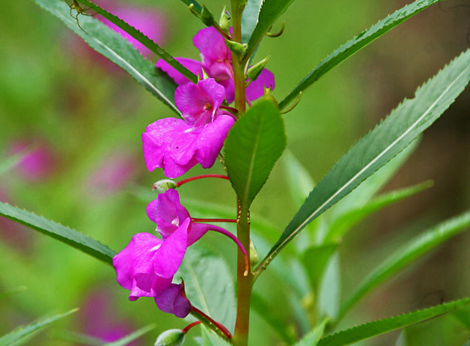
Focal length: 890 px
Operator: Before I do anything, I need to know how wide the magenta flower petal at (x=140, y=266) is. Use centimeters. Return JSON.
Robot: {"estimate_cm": 1.8}
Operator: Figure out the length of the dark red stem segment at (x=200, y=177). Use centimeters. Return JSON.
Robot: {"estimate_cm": 1.6}
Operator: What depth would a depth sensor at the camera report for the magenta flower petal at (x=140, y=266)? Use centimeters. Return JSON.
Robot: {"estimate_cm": 25.2}
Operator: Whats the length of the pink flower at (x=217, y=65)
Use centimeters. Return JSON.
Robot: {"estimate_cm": 3.6}
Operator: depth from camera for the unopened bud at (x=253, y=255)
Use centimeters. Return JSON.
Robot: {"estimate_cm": 27.0}
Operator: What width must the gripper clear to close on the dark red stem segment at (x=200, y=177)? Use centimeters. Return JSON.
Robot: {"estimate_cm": 0.1}
